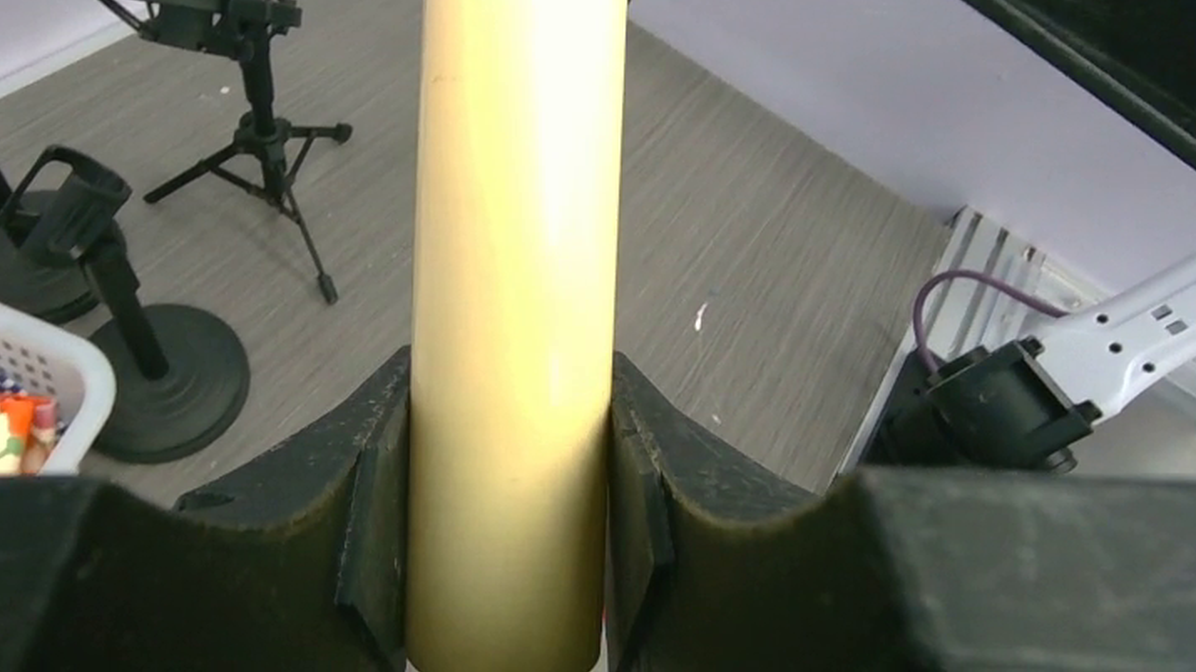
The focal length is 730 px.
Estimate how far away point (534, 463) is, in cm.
10.3
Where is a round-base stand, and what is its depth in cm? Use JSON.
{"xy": [176, 410], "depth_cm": 46.2}
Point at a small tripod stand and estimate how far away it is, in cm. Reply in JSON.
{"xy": [219, 14], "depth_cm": 32.8}
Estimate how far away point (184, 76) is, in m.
0.632
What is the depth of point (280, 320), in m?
0.529
